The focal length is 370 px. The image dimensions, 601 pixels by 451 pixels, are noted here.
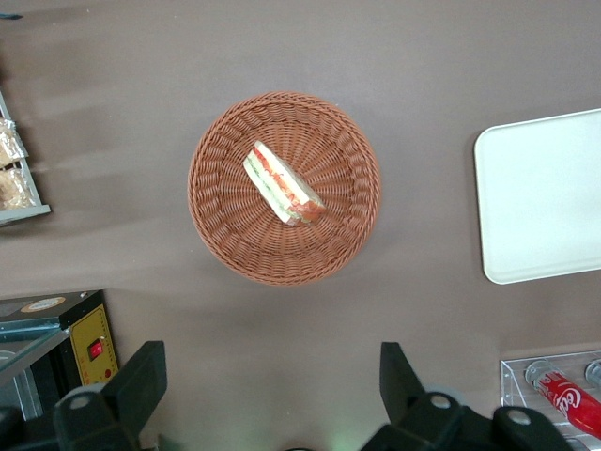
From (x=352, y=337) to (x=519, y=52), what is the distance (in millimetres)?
542

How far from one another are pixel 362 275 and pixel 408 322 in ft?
0.406

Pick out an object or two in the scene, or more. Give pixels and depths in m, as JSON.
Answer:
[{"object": "basket", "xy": [217, 211], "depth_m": 0.597}]

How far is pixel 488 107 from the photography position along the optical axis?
0.580 metres

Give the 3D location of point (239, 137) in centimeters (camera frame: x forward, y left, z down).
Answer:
(57.8, 10.0, -14.7)

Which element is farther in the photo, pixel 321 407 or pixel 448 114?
pixel 321 407

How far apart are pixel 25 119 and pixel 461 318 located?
81.4 centimetres

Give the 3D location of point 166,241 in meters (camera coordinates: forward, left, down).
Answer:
(0.628, 0.236, 0.018)

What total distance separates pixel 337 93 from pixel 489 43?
24.7cm

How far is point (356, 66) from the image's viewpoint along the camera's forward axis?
571 mm

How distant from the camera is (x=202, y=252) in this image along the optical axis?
0.631 meters

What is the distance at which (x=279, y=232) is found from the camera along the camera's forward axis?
611mm

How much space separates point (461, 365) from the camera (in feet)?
2.188

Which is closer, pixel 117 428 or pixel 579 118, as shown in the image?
pixel 117 428

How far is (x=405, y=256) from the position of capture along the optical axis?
629mm

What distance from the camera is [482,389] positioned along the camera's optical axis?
675 millimetres

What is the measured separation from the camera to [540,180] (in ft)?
1.966
